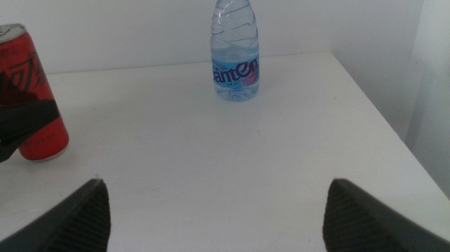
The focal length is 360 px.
- Should the TCP slide left or right to align with the bottle?
- right
- Should the TCP slide left or right to align with the red can?
- left
- Ignoring left-right and up-down, how far ahead of the fingers along the tool axis is the red can?
- 233 mm
- Advance the TCP 490 mm along its approach direction: would it remain short of the bottle? Reply YES or NO.
- NO
